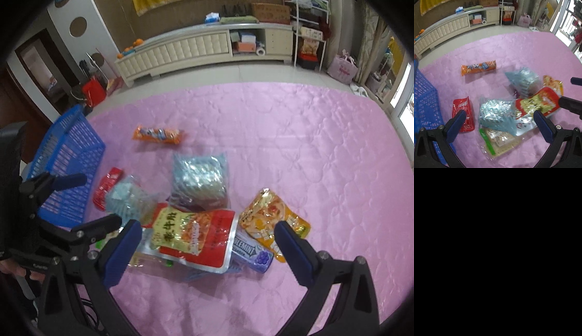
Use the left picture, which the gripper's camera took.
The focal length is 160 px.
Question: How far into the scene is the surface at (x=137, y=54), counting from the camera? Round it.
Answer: 104 cm.

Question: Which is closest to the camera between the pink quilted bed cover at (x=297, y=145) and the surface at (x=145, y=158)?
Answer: The pink quilted bed cover at (x=297, y=145).

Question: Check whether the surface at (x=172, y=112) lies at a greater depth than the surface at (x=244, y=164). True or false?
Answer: True.

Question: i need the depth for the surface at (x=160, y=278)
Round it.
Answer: 17 cm.

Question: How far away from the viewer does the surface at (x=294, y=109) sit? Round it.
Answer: 25 cm.

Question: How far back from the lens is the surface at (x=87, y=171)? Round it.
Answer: 26 cm.

